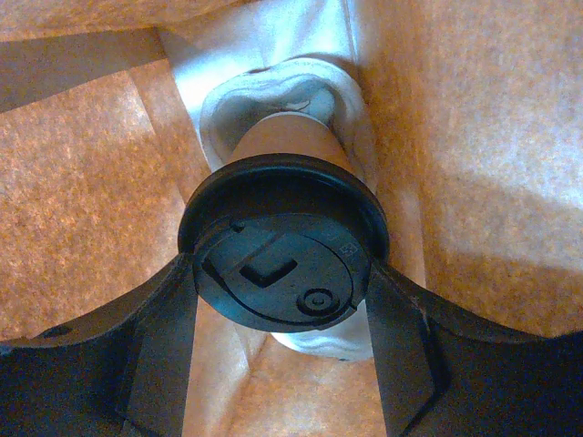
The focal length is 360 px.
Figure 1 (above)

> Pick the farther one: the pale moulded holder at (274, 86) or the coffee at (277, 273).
the pale moulded holder
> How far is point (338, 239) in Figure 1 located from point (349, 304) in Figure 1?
roughly 3.1 cm
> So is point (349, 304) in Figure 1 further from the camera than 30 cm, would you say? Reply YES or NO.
NO
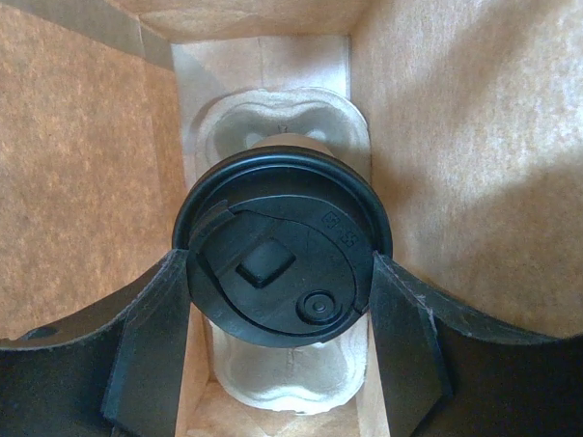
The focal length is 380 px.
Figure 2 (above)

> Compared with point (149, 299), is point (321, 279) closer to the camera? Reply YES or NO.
NO
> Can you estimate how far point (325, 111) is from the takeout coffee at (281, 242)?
roughly 10.2 cm
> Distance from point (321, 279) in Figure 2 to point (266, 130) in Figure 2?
roughly 10.4 cm
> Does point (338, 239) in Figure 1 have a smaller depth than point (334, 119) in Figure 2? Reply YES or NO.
YES
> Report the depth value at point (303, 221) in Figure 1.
roughly 12.4 cm
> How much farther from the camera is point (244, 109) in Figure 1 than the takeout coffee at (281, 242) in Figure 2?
10.3 cm
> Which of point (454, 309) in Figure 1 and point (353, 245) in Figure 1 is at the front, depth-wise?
point (454, 309) in Figure 1
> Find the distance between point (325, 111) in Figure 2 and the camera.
roughly 20.5 cm
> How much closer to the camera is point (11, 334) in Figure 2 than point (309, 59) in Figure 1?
9.4 cm
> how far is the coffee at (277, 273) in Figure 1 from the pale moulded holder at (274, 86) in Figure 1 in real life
roughly 13.4 cm
